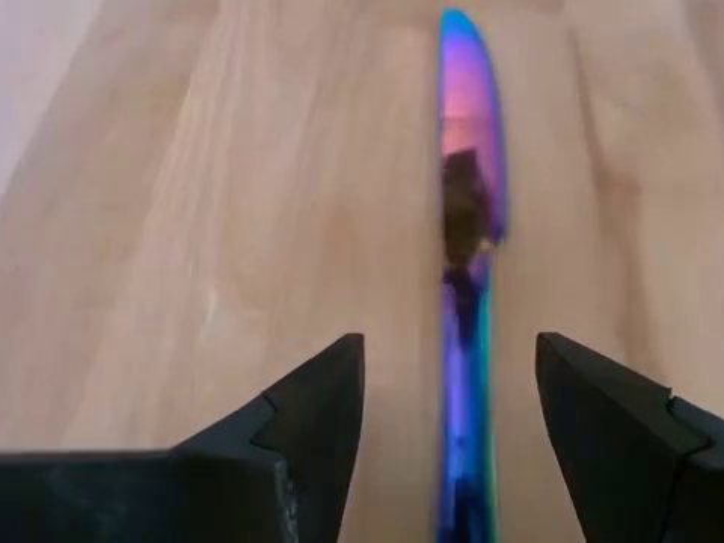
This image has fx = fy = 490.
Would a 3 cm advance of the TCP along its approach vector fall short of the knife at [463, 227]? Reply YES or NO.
YES.
